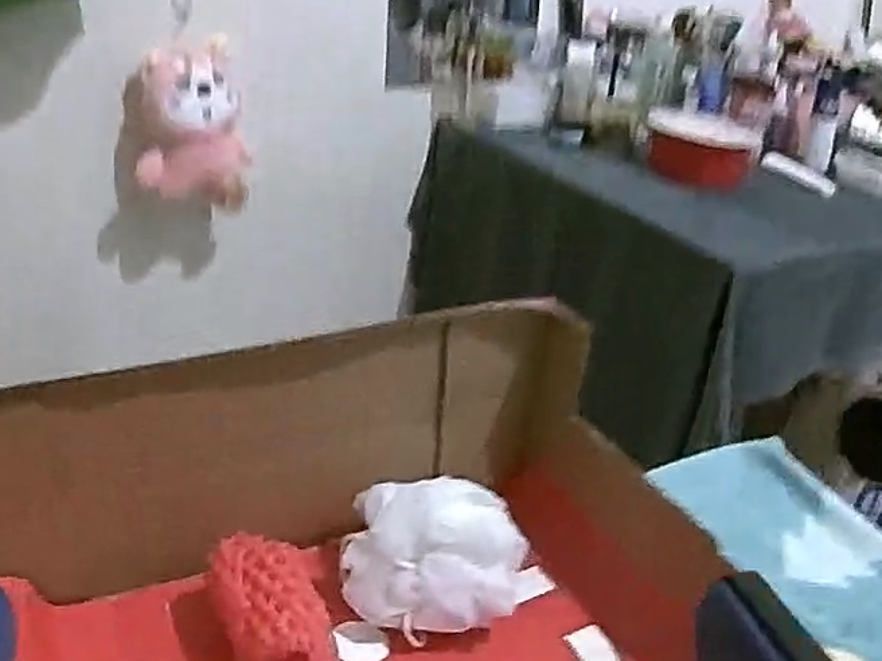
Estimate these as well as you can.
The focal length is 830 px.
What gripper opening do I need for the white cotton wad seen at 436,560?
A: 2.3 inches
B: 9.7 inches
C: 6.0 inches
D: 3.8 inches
D: 3.8 inches
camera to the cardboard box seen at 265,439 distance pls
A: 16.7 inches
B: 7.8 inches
A: 16.7 inches
